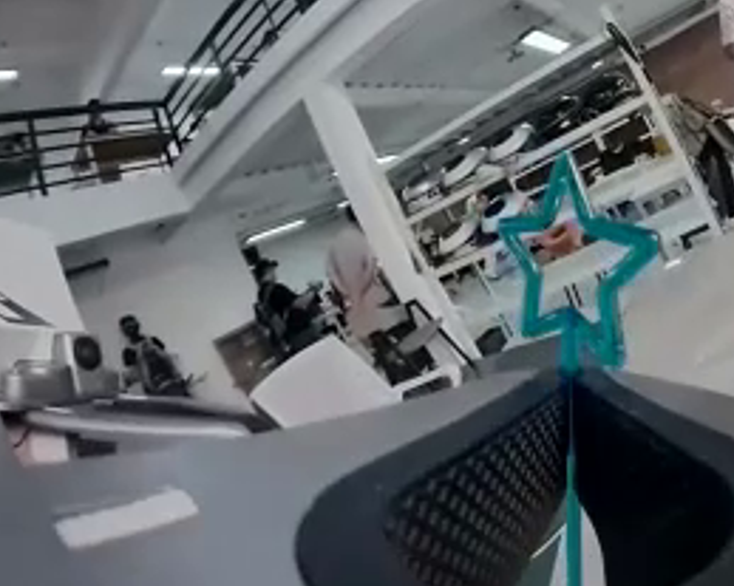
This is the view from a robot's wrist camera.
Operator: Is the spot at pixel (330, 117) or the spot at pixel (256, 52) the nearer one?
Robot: spot at pixel (330, 117)
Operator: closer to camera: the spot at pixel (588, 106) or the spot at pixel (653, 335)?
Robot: spot at pixel (653, 335)
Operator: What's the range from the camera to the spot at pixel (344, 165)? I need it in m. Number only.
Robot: 3.21
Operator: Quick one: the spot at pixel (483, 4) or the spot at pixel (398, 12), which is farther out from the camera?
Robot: spot at pixel (483, 4)
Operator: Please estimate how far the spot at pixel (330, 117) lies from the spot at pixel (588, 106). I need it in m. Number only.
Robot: 1.88
